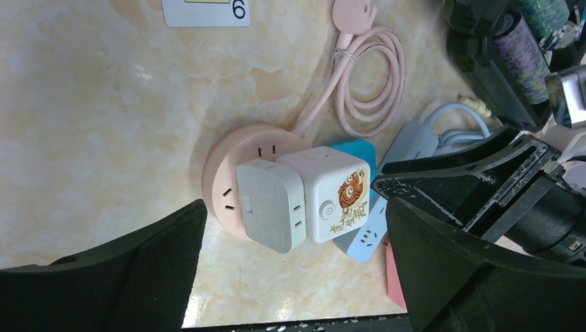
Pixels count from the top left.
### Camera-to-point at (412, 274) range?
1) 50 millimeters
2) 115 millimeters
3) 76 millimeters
2)

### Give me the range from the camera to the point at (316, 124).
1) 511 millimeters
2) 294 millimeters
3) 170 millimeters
2)

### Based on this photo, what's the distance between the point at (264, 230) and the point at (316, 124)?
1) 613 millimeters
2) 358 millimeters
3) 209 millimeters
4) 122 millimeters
4)

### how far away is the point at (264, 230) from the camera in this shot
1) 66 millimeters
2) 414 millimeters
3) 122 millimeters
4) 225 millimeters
4)

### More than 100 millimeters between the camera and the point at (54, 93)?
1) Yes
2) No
1)

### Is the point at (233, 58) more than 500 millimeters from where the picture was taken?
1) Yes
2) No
2)

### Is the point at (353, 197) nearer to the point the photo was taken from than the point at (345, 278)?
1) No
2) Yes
2)

